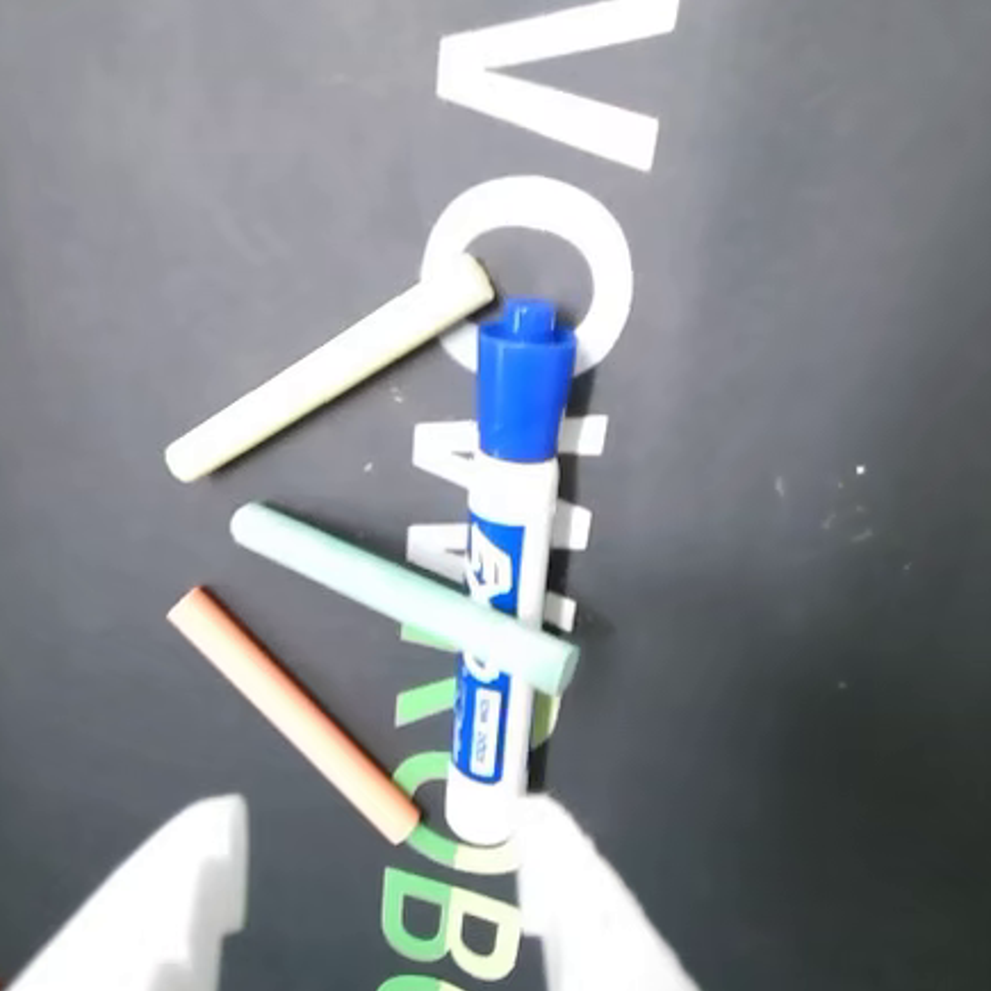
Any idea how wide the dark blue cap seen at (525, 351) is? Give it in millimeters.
About 16 mm across.
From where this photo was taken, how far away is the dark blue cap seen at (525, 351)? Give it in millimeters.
About 134 mm.
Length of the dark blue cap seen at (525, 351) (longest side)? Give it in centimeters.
My estimate is 2.9 cm.
